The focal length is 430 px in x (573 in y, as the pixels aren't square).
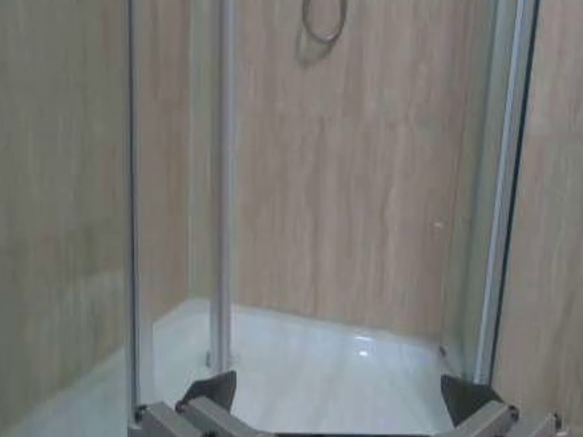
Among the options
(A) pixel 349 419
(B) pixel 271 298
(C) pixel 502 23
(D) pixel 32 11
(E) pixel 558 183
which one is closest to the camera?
(D) pixel 32 11

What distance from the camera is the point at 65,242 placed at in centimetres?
54.3

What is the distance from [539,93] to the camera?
1.06 m

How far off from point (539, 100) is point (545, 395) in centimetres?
58.2

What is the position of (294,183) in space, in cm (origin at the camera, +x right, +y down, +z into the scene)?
(1.3, -7.3, 123.8)

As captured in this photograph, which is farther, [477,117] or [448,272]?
[448,272]

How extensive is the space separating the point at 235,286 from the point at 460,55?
0.78 meters

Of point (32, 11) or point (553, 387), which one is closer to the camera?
point (32, 11)

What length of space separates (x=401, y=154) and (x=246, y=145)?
0.44m

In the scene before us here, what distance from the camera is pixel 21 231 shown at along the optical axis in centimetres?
56.7

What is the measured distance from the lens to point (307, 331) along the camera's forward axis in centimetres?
123.1

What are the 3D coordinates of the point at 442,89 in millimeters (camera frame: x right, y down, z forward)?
(398, -252, 1118)

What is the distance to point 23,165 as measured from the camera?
55.4 centimetres

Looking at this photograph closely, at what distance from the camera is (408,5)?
1.12 meters

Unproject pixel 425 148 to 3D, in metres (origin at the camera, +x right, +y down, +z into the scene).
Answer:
(0.360, -0.140, 1.139)

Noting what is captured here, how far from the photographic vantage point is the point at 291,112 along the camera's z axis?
48.13 inches

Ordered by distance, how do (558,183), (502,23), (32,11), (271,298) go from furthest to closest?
1. (271,298)
2. (558,183)
3. (502,23)
4. (32,11)

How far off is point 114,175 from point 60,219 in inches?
3.76

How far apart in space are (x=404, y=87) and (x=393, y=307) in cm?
44.9

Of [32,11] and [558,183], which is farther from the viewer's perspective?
[558,183]

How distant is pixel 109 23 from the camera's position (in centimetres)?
48.4

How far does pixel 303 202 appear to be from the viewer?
4.056 ft

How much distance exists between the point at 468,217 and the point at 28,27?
924 mm
